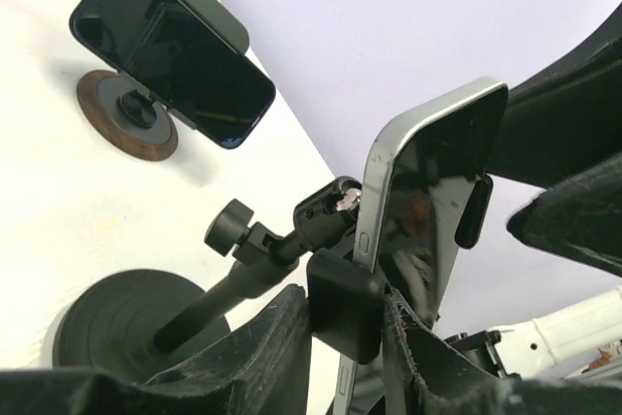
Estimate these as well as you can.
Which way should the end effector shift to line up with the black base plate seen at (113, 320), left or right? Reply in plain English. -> Left!
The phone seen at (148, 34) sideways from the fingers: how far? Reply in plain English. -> Probably 158 mm left.
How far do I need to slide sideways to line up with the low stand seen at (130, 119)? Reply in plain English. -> For the low stand seen at (130, 119): 201 mm left.
